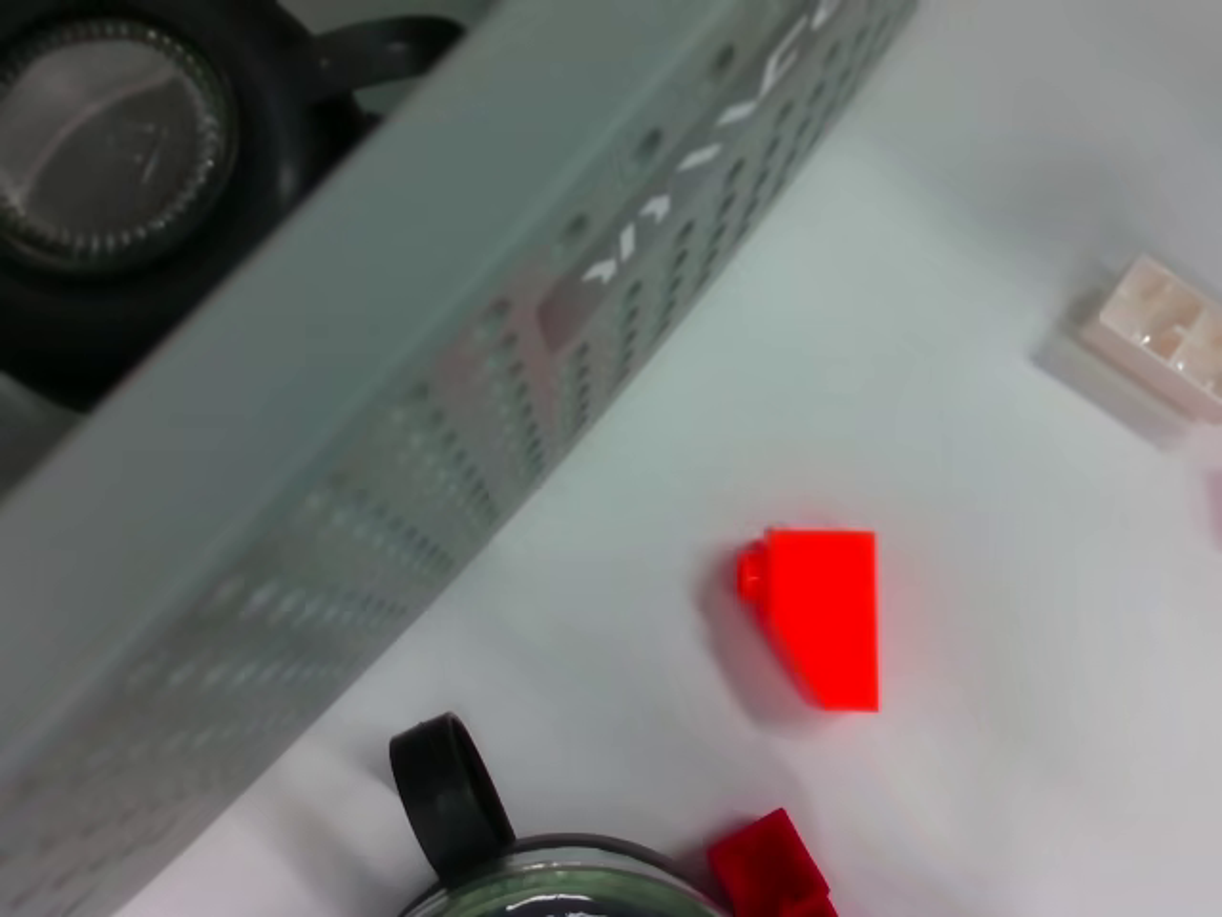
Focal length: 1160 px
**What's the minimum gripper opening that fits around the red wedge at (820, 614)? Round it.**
I'd put it at 2 cm.

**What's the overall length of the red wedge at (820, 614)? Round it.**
close to 3 cm

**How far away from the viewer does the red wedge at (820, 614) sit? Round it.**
It's 20 cm away.

